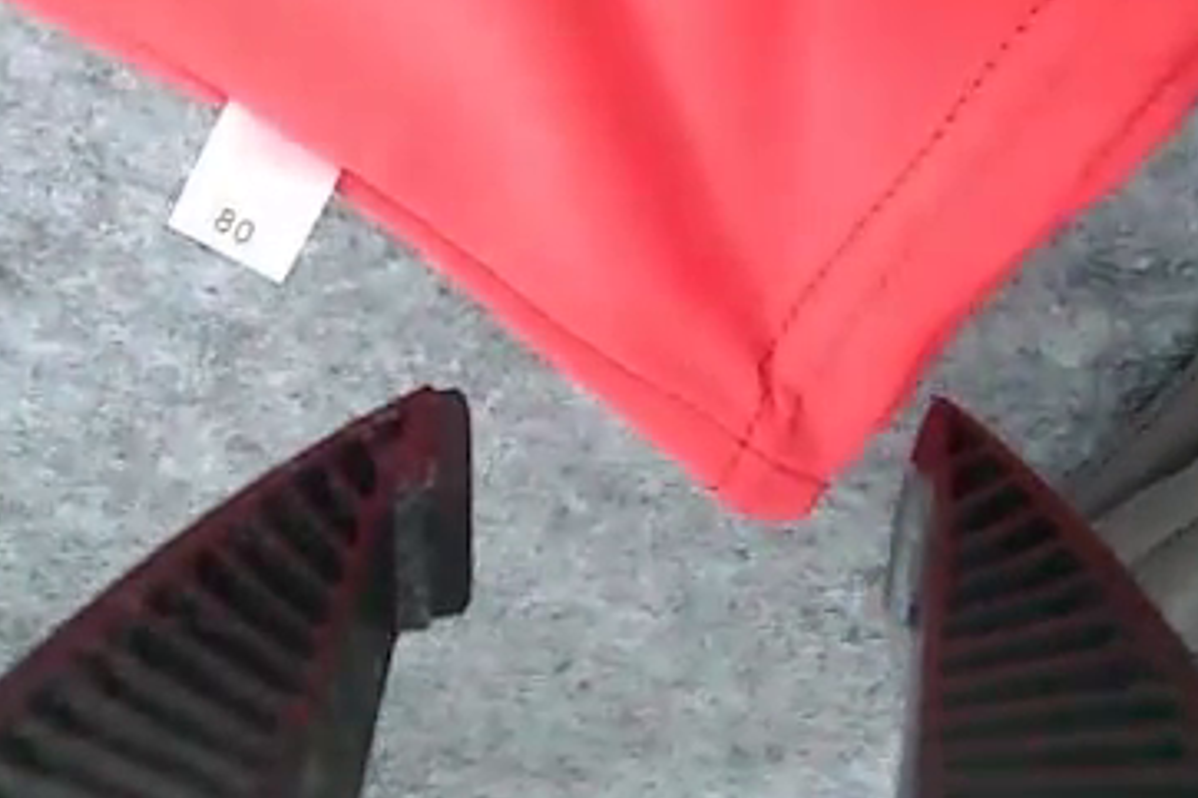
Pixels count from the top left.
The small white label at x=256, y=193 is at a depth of 19.5 cm.
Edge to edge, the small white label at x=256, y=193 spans 1.7 cm.
